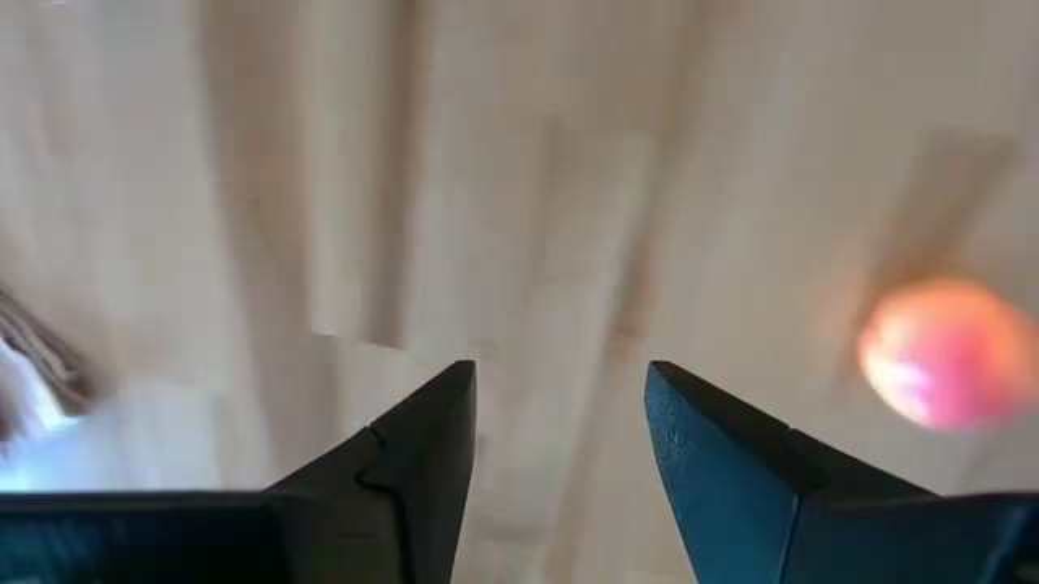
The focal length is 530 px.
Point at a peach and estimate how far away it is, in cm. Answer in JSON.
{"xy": [934, 352], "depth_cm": 18.6}
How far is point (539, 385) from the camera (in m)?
0.279
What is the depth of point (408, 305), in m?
0.266
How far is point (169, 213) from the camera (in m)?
0.259
